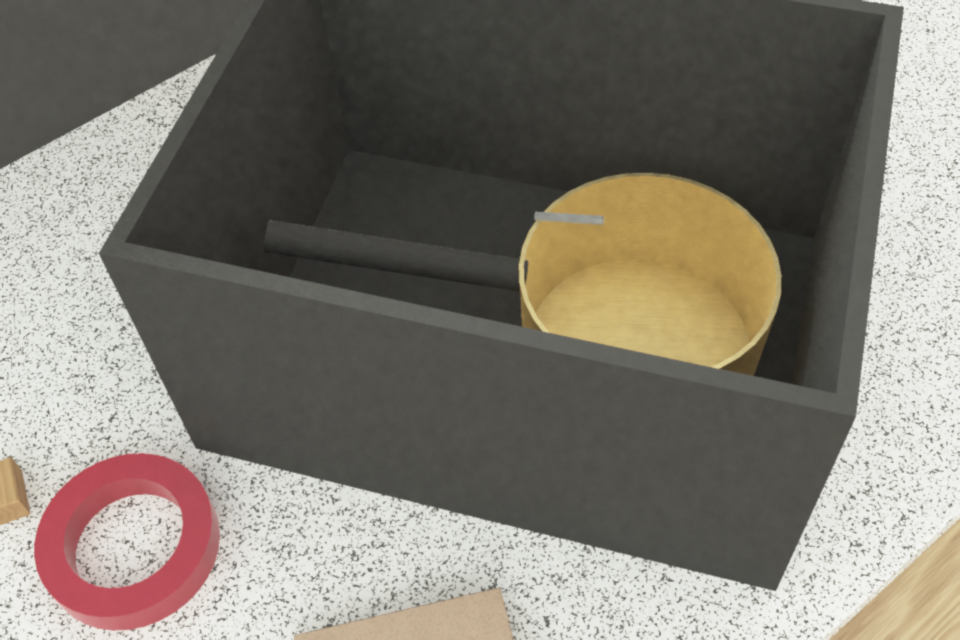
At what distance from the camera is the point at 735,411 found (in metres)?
0.576

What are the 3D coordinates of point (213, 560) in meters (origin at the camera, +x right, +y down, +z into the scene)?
(-0.173, 0.156, 0.752)

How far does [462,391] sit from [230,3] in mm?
529

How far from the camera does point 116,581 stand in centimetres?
75.1

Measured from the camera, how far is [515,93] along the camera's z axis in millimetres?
850

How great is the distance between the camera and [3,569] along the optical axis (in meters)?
0.758

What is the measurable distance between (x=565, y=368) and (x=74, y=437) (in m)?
0.403

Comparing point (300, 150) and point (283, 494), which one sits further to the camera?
point (300, 150)

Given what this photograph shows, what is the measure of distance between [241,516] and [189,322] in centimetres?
17.4

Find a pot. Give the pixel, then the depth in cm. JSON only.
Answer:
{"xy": [611, 276], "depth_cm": 86.8}

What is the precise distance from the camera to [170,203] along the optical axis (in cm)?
67.0

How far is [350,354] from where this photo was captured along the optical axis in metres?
0.637

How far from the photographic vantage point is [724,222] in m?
0.804

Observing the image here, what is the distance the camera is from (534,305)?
84.0cm

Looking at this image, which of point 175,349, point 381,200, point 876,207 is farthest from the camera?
point 381,200

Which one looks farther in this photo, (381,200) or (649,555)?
(381,200)

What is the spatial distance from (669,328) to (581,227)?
0.097 m

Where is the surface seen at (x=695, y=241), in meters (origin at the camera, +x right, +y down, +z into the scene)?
(0.156, -0.057, 0.839)
